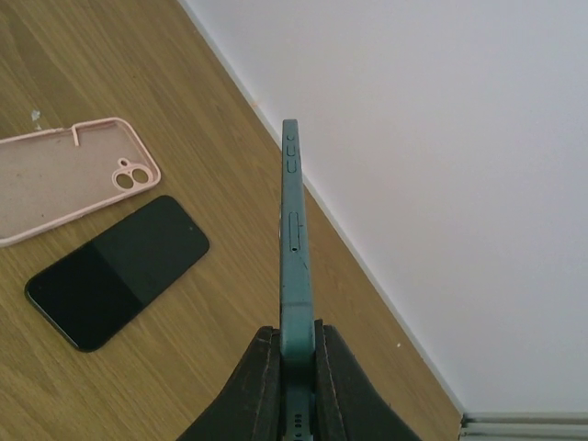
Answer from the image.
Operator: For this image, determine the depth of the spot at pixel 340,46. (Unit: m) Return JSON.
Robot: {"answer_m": 0.433}
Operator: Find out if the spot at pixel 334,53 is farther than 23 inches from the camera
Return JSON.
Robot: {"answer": false}
